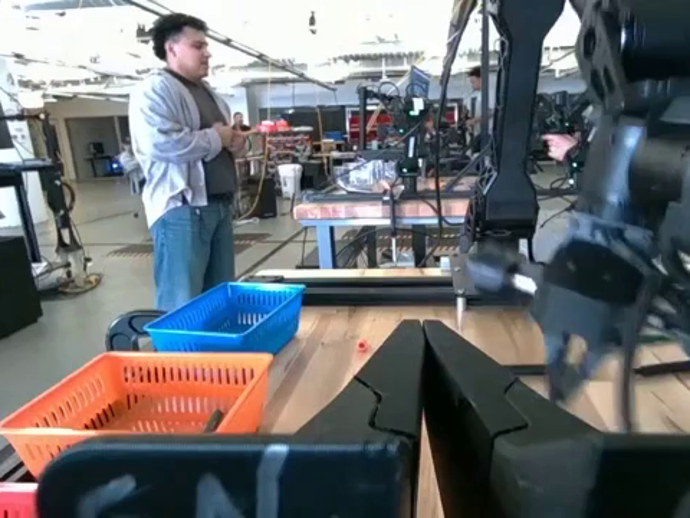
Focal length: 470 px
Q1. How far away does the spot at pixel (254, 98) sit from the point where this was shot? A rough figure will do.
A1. 4.8 m.

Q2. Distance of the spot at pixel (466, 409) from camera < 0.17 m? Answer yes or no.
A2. Yes.

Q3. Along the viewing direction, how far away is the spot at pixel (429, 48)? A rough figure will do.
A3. 4.4 m.

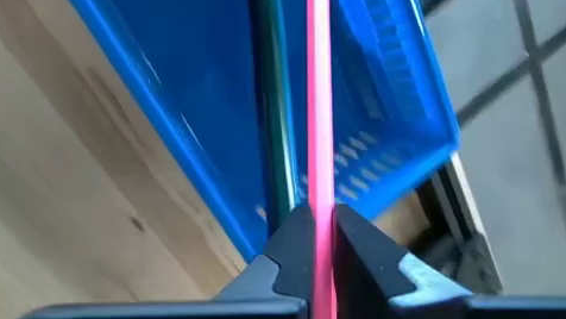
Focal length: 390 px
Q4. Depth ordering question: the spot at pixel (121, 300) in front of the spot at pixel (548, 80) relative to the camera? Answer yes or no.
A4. Yes.

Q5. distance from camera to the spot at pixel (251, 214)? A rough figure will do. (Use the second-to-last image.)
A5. 5.2 m.

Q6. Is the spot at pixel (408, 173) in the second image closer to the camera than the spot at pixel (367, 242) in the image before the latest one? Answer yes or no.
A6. Yes.

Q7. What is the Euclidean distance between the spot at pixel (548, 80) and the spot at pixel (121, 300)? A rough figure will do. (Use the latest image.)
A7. 1.7 m.

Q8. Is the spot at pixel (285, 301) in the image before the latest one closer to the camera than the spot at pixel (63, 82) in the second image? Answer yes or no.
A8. No.

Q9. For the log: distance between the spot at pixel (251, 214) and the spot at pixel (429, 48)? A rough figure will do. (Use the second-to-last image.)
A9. 2.5 m.

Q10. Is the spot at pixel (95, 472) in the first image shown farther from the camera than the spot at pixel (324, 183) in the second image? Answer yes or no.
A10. No.

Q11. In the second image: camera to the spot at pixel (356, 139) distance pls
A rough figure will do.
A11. 0.2 m.

